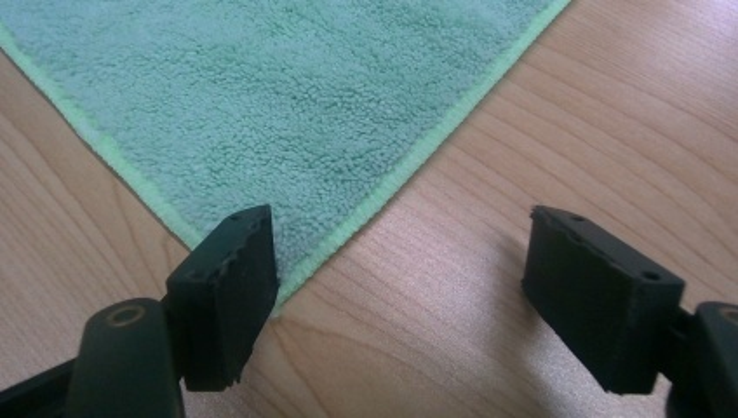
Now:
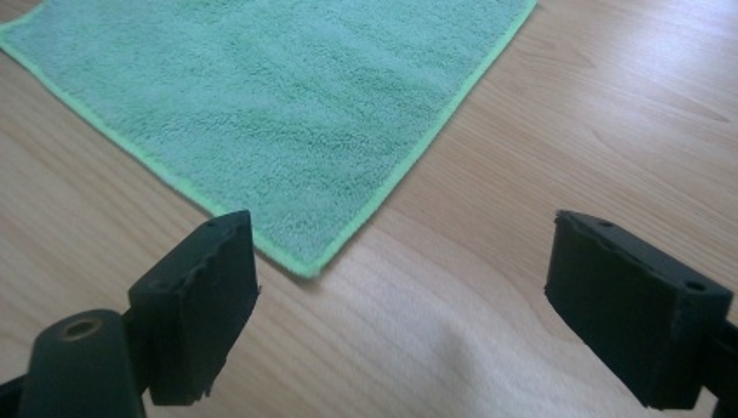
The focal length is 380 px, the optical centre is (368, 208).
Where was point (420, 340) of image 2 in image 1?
[636, 210]
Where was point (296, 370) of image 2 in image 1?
[484, 233]
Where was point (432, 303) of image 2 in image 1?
[646, 170]
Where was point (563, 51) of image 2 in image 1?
out of view
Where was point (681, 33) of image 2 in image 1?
out of view
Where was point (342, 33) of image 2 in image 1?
out of view
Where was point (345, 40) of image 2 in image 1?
out of view
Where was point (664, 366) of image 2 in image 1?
on the gripper
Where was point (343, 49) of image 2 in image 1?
out of view
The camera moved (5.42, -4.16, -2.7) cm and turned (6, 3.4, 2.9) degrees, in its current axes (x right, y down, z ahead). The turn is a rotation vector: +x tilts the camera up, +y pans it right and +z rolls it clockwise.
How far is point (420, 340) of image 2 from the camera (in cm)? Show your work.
Match in image 1: (636, 210)
Lens distortion: small
With the camera's turn undone = (636, 210) rotated by (-6, -3.4, -2.9) degrees = (605, 237)
Parallax in x = 605 - 420 = 185 px
Pixels from centre = 605 - 368 = 237 px
Depth = (focal length * move right - pixels from centre * move ahead) / parallax = (380 * 5.42 - 237 * (-2.7)) / 185 = (2059.6 - (-639.9)) / 185 = 2699.5 / 185 = 14.6 cm
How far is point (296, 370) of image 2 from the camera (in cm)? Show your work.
Match in image 1: (484, 233)
Lens distortion: small
With the camera's turn undone = (484, 233) rotated by (-6, -3.4, -2.9) degrees = (463, 267)
Parallax in x = 463 - 296 = 167 px
Pixels from centre = 463 - 368 = 95 px
Depth = (focal length * move right - pixels from centre * move ahead) / parallax = (380 * 5.42 - 95 * (-2.7)) / 167 = (2059.6 - (-256.5)) / 167 = 2316.1 / 167 = 13.9 cm
